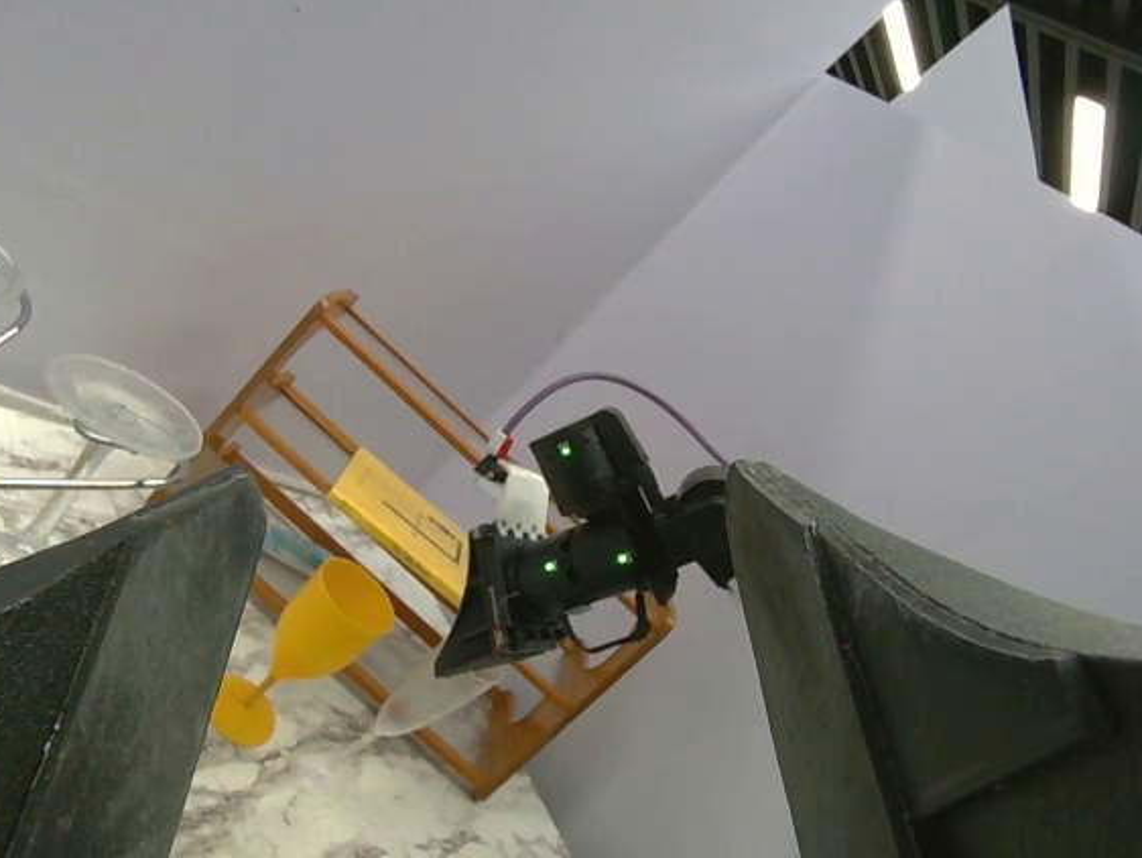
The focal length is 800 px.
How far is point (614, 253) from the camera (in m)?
1.169
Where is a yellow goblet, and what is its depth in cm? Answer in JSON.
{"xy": [318, 623], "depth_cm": 66.4}
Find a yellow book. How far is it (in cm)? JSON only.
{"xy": [372, 497], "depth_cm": 84.6}
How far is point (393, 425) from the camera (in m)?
1.176
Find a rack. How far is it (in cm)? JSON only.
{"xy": [572, 684], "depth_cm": 88.6}
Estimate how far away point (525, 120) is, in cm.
94.3
